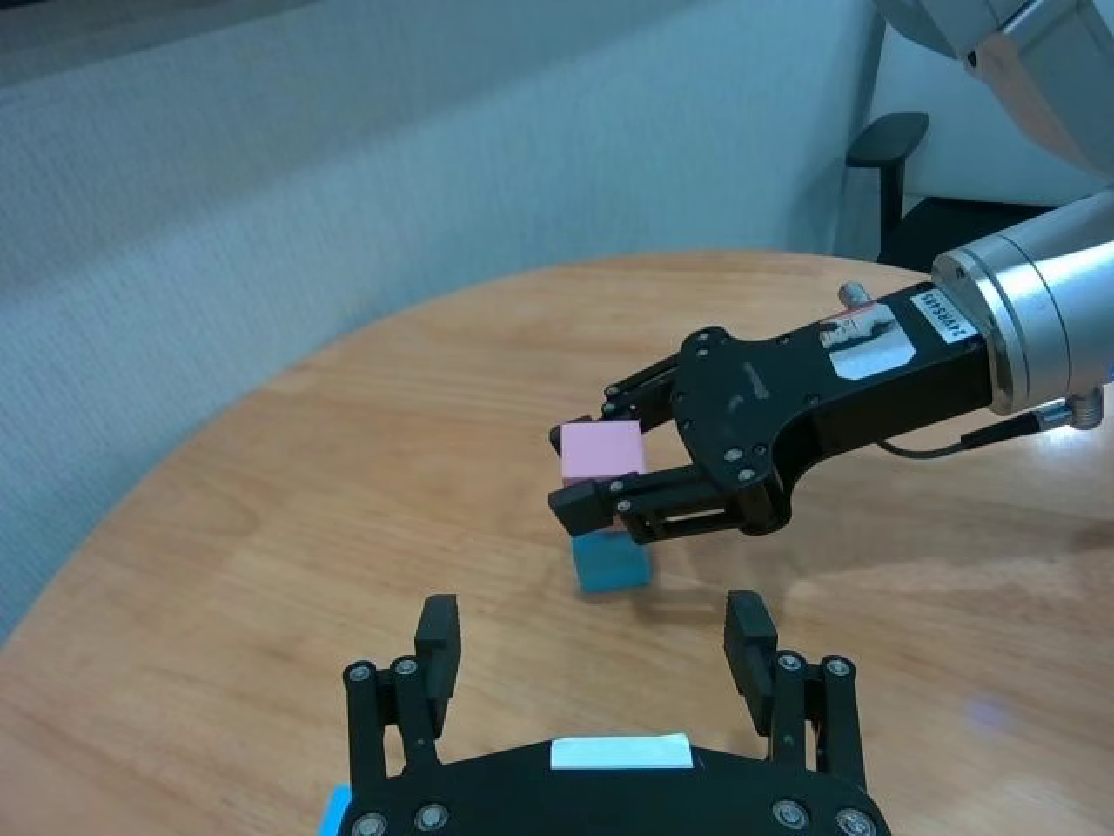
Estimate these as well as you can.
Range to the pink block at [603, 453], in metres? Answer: 0.253 m
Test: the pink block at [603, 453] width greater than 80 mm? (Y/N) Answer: N
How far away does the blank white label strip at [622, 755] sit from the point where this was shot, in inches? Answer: 4.2 in
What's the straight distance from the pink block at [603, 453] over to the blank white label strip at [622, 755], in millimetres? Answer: 152 mm
